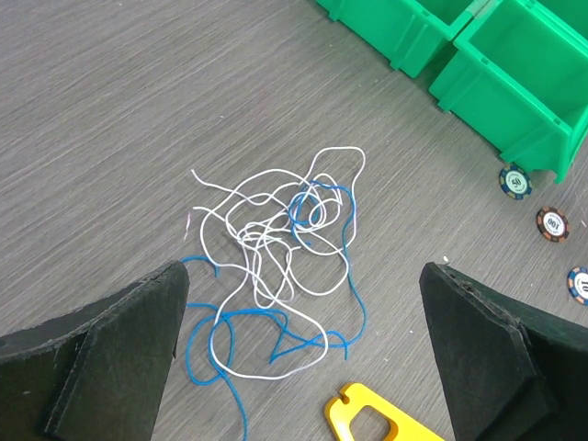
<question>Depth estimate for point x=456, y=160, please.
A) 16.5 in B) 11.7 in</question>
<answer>A) 16.5 in</answer>
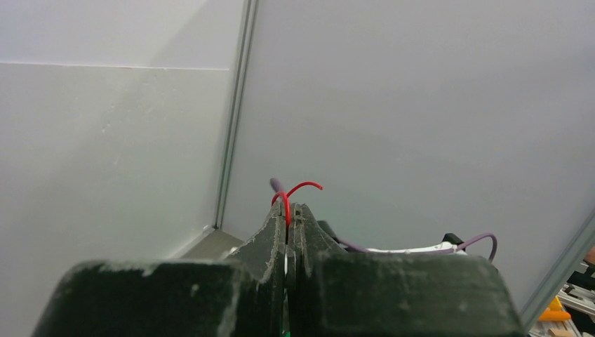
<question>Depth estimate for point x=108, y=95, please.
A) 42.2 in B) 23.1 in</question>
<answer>B) 23.1 in</answer>
